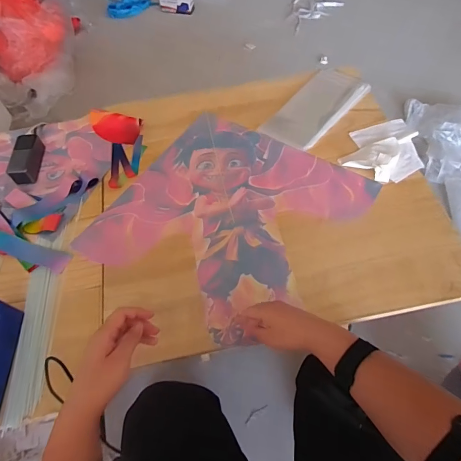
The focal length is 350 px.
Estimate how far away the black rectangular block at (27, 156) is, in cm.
92.5
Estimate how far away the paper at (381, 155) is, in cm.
90.4
